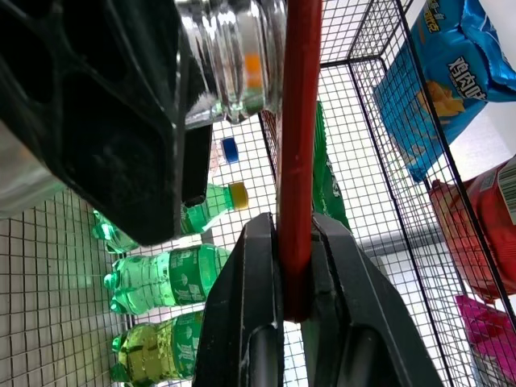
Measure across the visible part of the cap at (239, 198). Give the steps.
Real span ≈ 2.8 cm
Endpoints: (236, 183), (242, 208)
Span in pixels = sqrt((242 - 236)^2 + (208 - 183)^2) = 26 px
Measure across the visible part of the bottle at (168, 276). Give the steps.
Real span ≈ 5.5 cm
Endpoints: (164, 252), (173, 305)
Span in pixels = sqrt((173 - 164)^2 + (305 - 252)^2) = 54 px
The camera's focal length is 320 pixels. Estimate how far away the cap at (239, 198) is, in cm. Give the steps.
Distance = focal length * real span / span in pixels = 320 * 2.8 / 26 = 34.5 cm
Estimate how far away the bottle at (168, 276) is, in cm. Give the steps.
Distance = focal length * real span / span in pixels = 320 * 5.5 / 54 = 32.6 cm
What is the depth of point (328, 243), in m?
0.075
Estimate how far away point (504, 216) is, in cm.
25.7
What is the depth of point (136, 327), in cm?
32.1
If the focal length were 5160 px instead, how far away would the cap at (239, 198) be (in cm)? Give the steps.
Distance = focal length * real span / span in pixels = 5160 * 2.8 / 26 = 555.7 cm
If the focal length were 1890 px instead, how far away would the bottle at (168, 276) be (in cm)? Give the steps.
Distance = focal length * real span / span in pixels = 1890 * 5.5 / 54 = 192.5 cm
